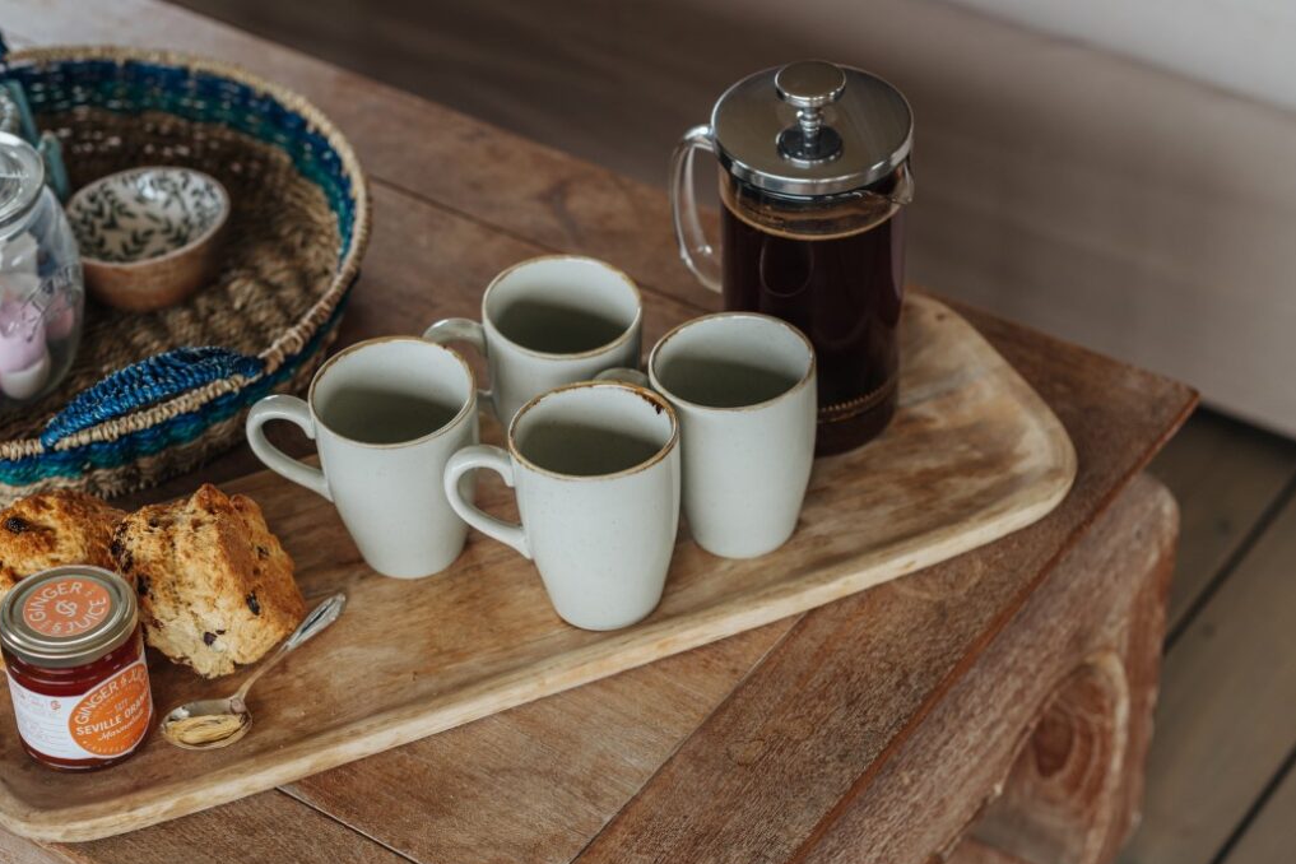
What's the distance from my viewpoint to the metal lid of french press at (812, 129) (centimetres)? 125.1
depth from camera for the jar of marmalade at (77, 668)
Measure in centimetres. 119.1
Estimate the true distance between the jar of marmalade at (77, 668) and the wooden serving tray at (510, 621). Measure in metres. 0.207
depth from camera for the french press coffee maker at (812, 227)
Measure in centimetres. 127.0
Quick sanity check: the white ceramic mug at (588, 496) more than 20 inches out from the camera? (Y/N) Y
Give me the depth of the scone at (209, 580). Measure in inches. 49.3
